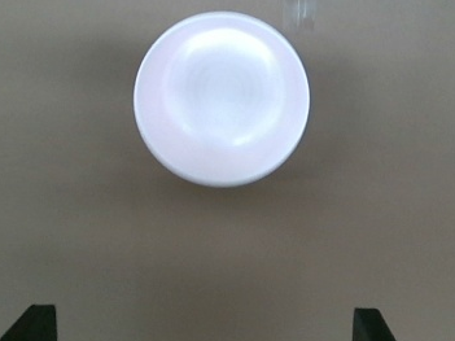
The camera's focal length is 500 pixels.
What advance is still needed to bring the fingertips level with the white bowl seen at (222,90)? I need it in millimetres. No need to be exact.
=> For the fingertips to be even with the white bowl, the arm must advance 225 mm.
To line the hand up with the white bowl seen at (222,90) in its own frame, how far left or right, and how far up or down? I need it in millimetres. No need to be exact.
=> The sideways and vertical offset from the gripper's axis to the white bowl seen at (222,90) is 3 mm left and 71 mm up.
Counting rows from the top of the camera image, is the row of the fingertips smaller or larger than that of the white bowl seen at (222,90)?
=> The row number is larger for the fingertips.
